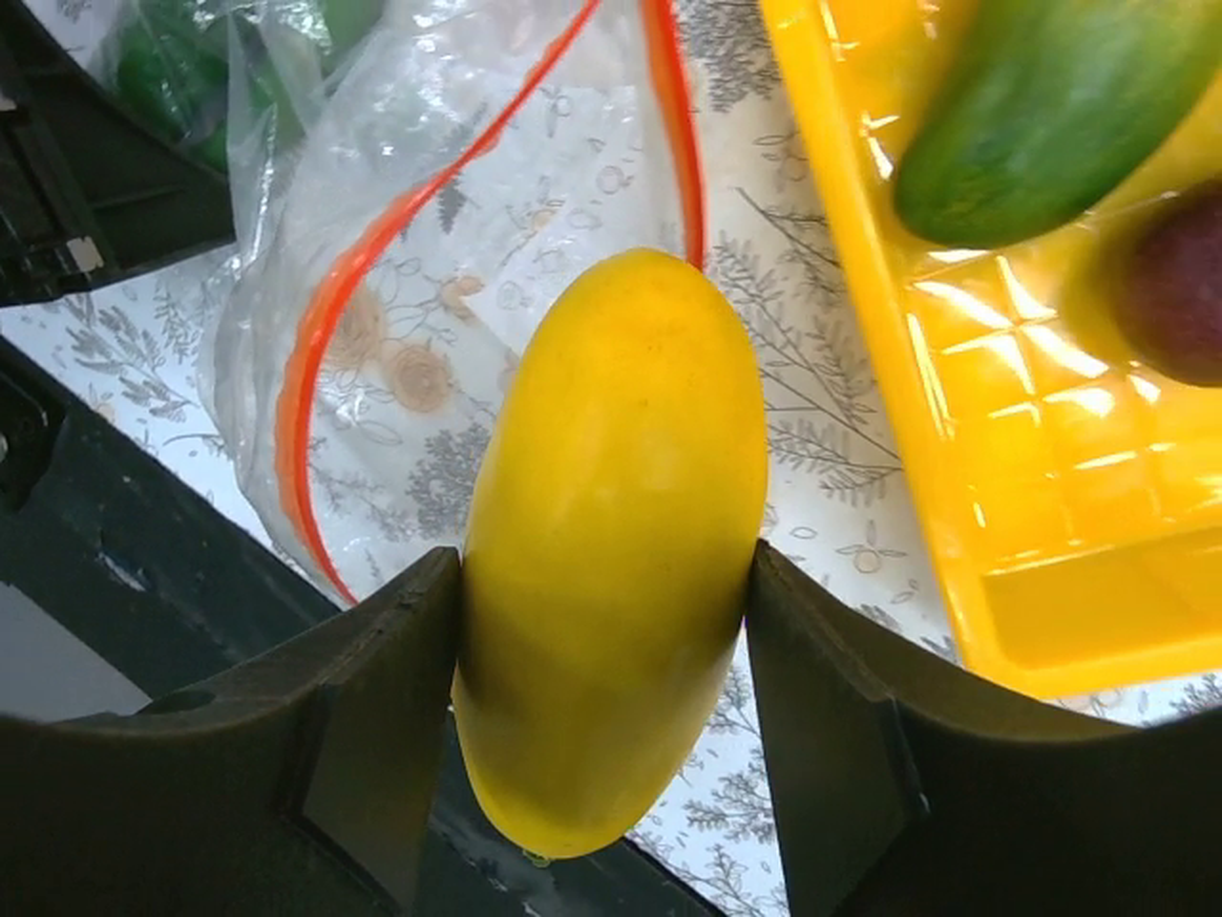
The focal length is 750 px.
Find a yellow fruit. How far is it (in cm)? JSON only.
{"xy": [617, 511], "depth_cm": 11.8}
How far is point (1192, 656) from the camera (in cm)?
20.1
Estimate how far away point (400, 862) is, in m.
0.101
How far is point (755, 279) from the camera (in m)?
0.266
